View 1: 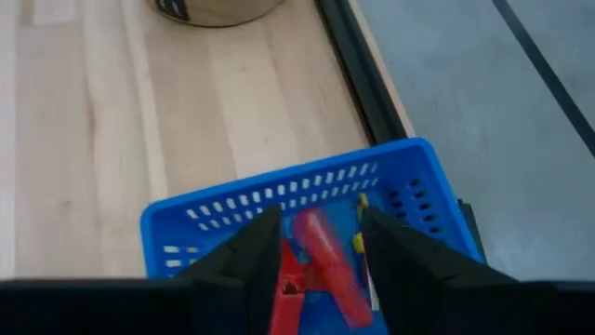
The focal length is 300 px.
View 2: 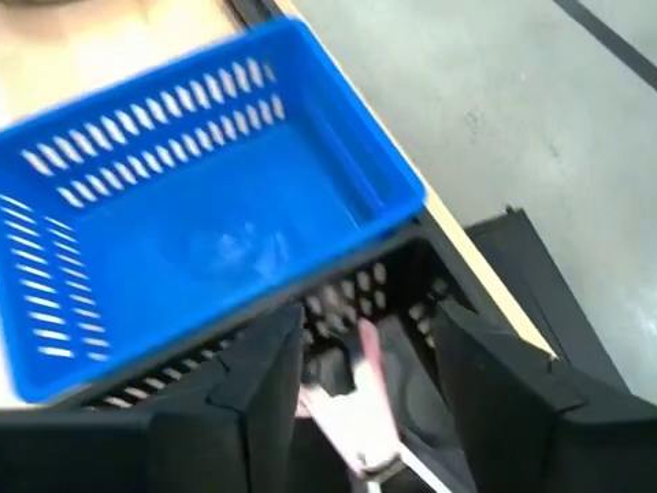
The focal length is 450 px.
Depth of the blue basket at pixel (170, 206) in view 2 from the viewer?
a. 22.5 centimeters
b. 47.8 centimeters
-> a. 22.5 centimeters
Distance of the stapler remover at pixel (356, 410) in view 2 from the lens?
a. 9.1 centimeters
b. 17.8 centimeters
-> b. 17.8 centimeters
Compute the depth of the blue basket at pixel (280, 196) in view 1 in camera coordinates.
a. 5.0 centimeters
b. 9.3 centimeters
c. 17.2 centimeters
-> c. 17.2 centimeters
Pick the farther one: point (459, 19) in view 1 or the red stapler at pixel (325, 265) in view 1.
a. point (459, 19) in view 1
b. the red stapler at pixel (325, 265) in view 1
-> a. point (459, 19) in view 1
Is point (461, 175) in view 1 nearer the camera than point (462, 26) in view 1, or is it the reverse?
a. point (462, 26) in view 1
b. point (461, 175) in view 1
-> b. point (461, 175) in view 1
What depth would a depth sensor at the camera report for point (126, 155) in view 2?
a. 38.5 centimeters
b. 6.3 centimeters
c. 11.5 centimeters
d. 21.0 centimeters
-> d. 21.0 centimeters
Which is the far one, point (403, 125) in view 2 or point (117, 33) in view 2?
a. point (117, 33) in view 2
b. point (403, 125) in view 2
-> b. point (403, 125) in view 2
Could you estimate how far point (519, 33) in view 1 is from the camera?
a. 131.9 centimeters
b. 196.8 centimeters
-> a. 131.9 centimeters
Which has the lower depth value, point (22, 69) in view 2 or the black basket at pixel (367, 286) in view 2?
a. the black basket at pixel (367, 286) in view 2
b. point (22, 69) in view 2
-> a. the black basket at pixel (367, 286) in view 2
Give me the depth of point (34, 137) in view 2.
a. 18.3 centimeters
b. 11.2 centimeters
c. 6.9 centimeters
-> a. 18.3 centimeters
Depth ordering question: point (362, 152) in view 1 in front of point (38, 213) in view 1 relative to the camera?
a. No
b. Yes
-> b. Yes
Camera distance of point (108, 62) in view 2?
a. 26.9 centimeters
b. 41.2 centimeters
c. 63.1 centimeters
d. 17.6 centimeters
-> a. 26.9 centimeters
